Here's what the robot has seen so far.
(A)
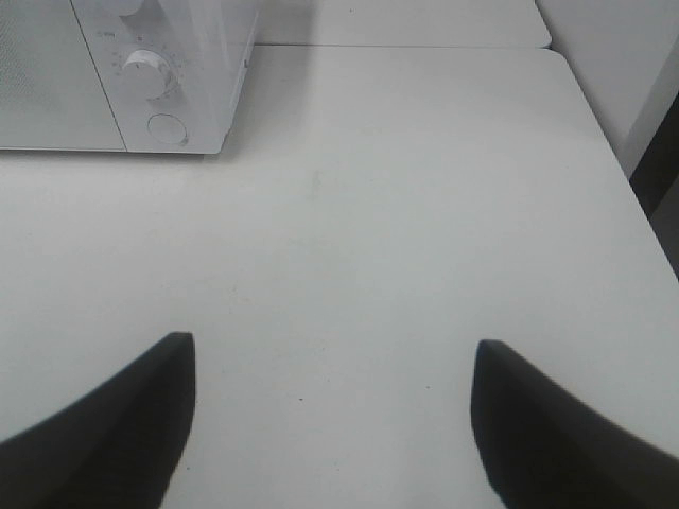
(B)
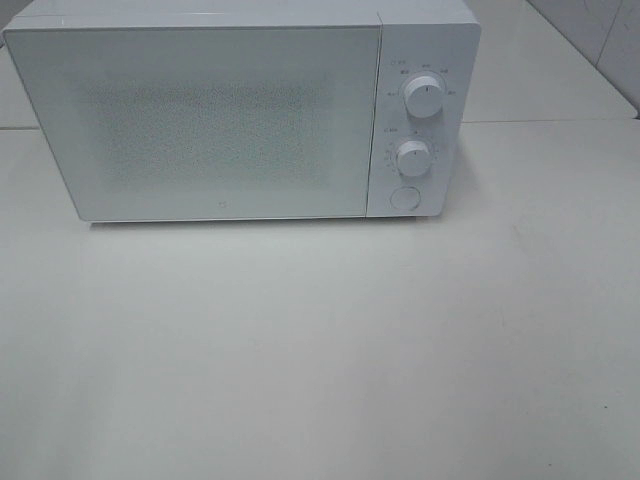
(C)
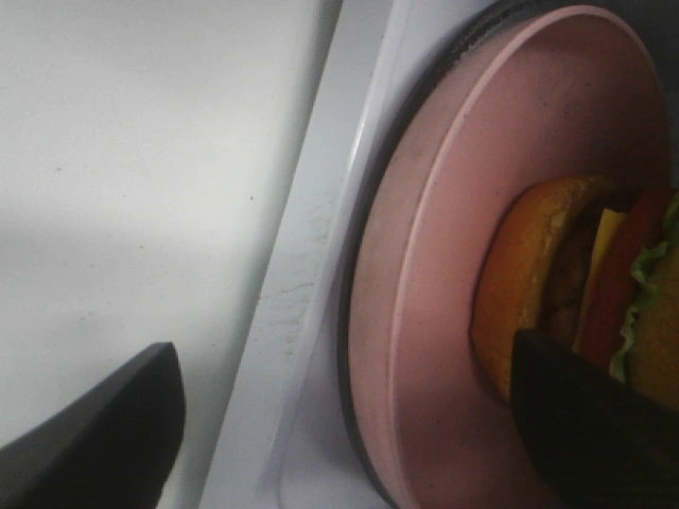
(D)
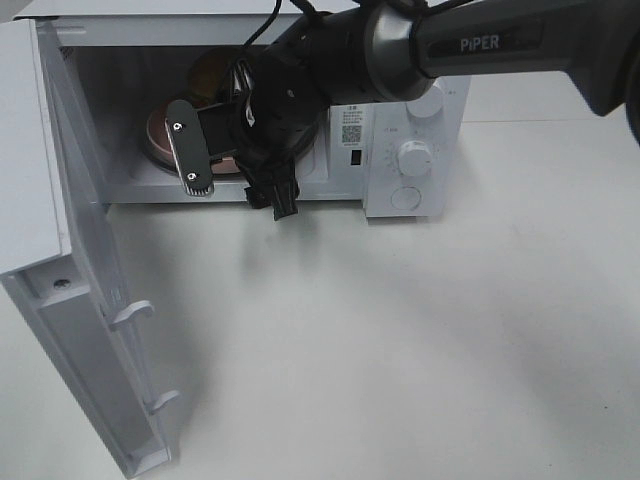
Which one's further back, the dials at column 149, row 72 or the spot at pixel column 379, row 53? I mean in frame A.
The spot at pixel column 379, row 53.
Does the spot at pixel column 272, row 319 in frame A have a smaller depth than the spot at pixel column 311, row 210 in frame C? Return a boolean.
False
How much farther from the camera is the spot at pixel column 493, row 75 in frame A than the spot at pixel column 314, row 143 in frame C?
443 millimeters.
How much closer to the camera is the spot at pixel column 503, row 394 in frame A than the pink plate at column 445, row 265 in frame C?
104 millimeters.
